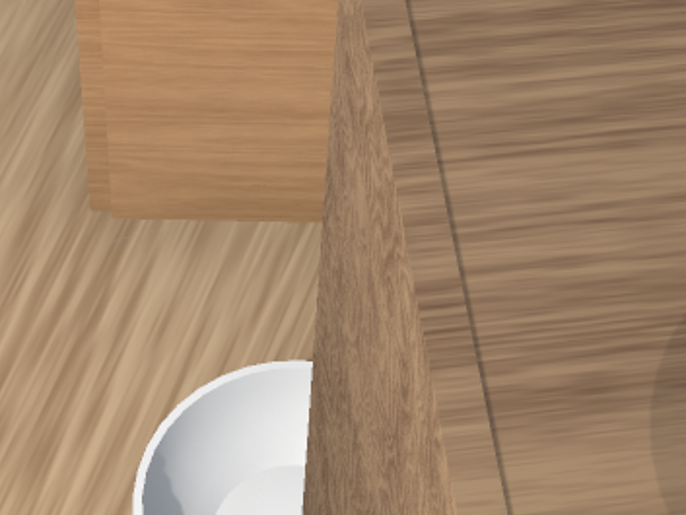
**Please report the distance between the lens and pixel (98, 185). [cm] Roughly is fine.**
92 cm

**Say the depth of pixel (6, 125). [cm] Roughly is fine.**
96 cm

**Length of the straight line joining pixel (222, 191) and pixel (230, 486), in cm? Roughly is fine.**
12 cm

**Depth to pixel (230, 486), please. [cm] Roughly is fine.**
87 cm

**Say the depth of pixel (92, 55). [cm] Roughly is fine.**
86 cm

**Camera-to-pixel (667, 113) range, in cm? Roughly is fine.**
45 cm

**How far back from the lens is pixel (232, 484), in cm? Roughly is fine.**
87 cm

